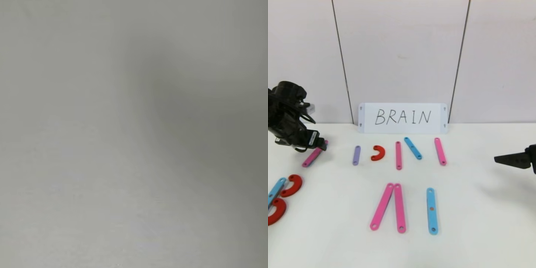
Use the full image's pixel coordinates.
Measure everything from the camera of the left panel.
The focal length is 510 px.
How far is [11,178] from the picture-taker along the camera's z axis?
278 millimetres

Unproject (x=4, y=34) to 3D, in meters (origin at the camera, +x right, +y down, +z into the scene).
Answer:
(-0.075, -0.057, 0.283)

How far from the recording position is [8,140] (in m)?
0.279

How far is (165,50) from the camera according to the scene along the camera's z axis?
273mm

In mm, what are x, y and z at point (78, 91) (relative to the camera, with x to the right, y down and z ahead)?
(-31, -23, 276)

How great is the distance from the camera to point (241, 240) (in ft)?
0.860

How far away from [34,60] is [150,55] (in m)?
0.066

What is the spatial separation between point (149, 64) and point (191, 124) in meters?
0.040

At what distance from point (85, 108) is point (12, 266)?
0.302 ft

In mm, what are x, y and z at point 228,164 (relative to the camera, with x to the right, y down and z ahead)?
(48, 15, 265)

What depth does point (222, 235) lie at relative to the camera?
0.864 ft

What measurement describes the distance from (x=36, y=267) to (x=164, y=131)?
0.098 meters

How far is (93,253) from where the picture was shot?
0.885 feet

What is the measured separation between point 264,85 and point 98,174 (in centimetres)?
9.9

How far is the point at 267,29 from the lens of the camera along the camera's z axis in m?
0.268

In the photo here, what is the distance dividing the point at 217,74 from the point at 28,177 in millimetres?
116

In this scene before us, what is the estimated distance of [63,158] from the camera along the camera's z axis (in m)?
0.275

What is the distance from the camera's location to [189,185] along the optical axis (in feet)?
0.875
